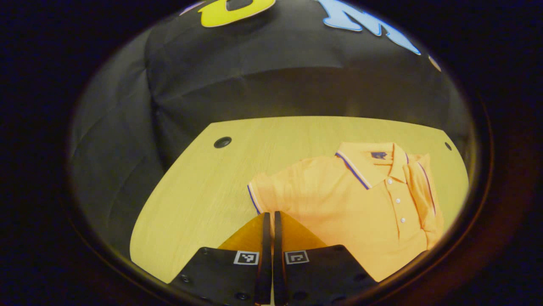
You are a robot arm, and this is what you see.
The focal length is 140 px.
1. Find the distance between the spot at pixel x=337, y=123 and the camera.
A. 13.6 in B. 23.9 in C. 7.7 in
A.
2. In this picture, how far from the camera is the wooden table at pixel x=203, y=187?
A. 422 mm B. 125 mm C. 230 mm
C.
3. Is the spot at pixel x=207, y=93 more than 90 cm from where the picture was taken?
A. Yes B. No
B.
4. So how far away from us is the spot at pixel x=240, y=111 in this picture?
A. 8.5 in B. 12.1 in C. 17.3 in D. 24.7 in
C.
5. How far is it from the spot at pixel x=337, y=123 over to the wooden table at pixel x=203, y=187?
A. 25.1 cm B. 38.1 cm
B.
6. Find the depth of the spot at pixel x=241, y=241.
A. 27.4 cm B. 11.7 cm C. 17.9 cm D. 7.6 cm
D.
